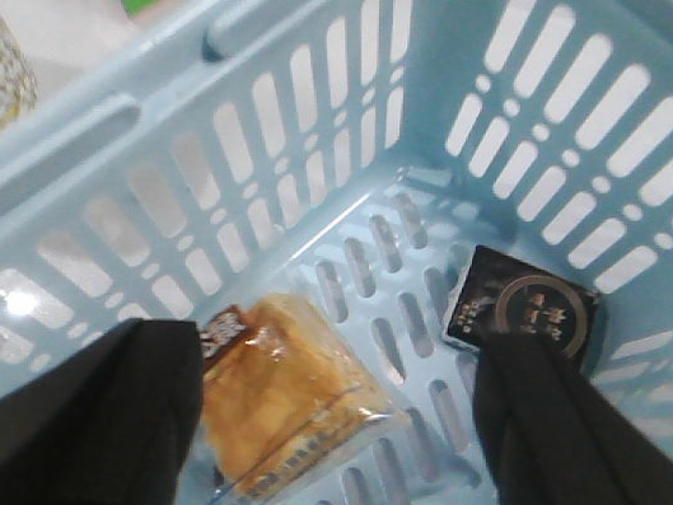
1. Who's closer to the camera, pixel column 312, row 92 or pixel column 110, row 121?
Pixel column 110, row 121
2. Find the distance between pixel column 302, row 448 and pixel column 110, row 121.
Around 173 millimeters
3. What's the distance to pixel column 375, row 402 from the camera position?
Around 301 millimeters
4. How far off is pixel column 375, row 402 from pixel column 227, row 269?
Around 107 millimeters
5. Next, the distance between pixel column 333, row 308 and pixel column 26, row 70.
Around 241 millimeters
